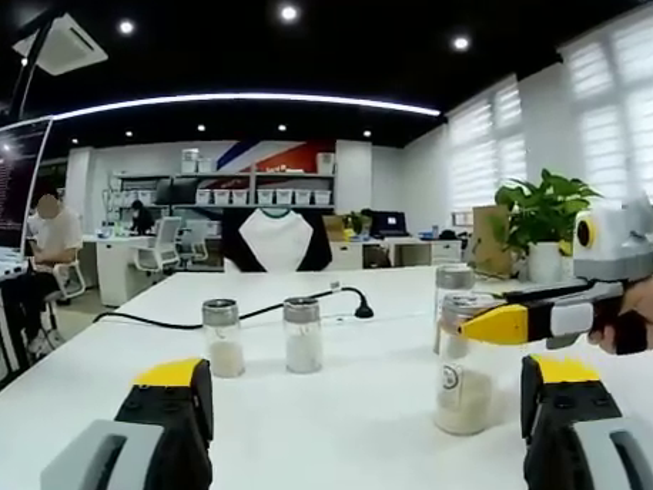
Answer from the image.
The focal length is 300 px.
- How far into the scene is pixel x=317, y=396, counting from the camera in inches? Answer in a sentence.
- The range from the camera to pixel x=317, y=396 is 11.4 inches.
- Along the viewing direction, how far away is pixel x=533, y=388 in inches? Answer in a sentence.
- The camera's distance to pixel x=533, y=388 comes out to 3.0 inches.
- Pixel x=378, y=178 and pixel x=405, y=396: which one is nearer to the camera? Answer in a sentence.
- Of pixel x=405, y=396 and pixel x=378, y=178, the one nearer the lens is pixel x=405, y=396.
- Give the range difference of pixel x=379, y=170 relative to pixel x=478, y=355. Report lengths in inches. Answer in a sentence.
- The camera's distance to pixel x=379, y=170 is greater than its distance to pixel x=478, y=355 by 203.2 inches.
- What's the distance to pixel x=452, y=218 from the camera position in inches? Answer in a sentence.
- By my estimate, pixel x=452, y=218 is 157.1 inches from the camera.
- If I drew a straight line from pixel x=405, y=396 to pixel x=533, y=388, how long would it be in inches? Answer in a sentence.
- Between pixel x=405, y=396 and pixel x=533, y=388, the distance is 9.0 inches.
